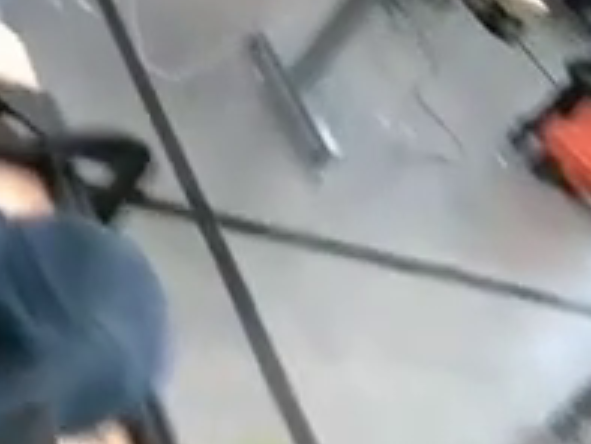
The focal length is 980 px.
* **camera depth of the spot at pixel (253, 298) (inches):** 93
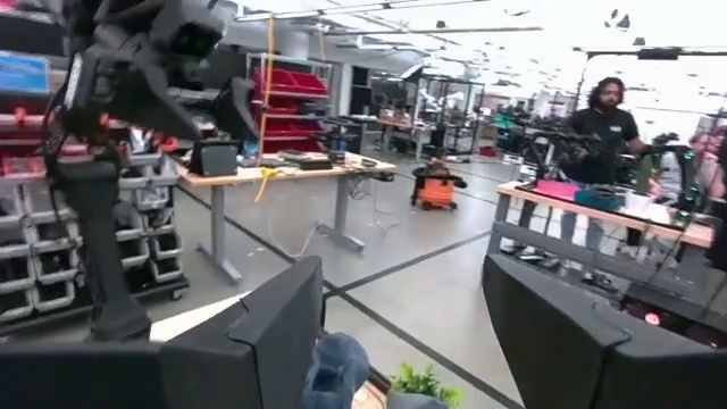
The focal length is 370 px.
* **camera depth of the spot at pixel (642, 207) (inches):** 93
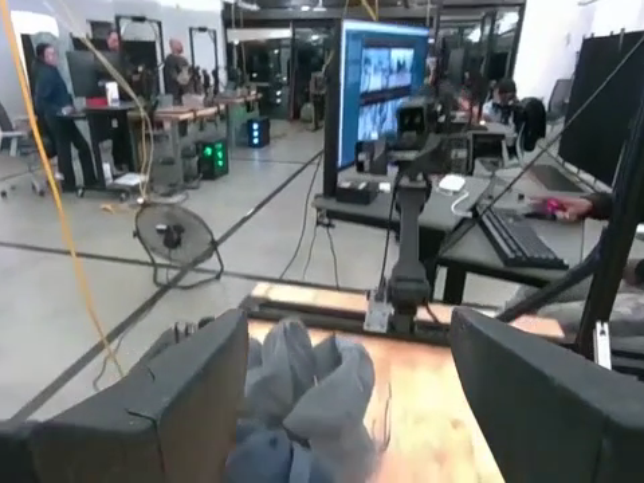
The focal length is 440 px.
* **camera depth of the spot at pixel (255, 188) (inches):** 206
